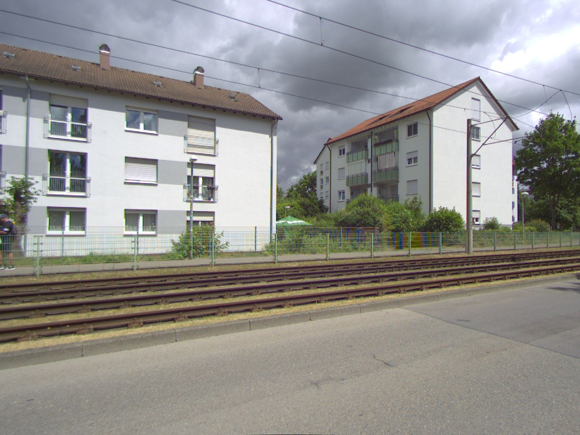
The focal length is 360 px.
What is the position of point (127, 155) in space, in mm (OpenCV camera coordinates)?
(-8990, -3269, 19830)

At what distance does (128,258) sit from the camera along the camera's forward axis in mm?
13594

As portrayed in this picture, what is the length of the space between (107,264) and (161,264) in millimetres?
1615

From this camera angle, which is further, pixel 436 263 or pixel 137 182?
pixel 137 182

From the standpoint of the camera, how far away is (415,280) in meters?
9.13

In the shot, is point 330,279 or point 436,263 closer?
point 330,279

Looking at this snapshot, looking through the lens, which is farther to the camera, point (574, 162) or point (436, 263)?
point (574, 162)

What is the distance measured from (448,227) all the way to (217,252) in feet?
54.8

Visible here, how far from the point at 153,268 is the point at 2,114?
12.5 m

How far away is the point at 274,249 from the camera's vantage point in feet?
45.6

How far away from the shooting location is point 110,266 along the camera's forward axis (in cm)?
1122

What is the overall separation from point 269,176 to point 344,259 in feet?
33.9

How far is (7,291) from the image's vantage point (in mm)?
8251

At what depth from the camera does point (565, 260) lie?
51.8ft

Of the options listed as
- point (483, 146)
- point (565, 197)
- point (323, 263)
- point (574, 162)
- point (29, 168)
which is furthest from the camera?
point (565, 197)

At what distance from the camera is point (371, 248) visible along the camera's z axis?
16.5m

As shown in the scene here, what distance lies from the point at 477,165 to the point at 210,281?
34.7m

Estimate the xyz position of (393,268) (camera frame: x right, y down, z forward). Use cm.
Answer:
(369, 174, 1261)

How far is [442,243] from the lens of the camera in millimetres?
23317

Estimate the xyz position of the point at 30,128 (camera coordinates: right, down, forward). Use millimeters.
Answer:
(-12705, -4192, 17631)

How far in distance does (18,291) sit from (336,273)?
8.37 m

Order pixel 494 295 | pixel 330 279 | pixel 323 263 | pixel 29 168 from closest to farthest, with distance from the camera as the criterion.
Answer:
pixel 494 295 → pixel 330 279 → pixel 323 263 → pixel 29 168

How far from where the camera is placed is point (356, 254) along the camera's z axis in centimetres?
1611
